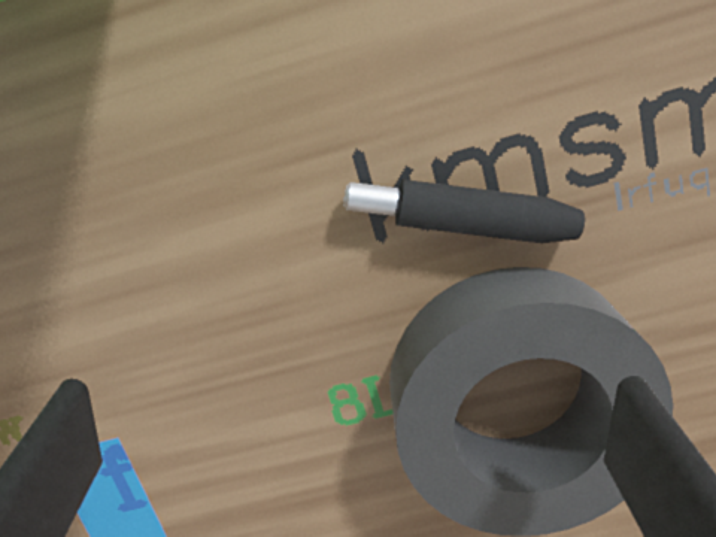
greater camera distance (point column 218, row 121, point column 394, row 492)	point column 394, row 492
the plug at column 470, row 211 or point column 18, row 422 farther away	point column 18, row 422
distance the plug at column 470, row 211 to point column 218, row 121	5 cm
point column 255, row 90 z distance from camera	13 cm
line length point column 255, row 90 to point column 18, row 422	10 cm
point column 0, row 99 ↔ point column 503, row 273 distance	11 cm
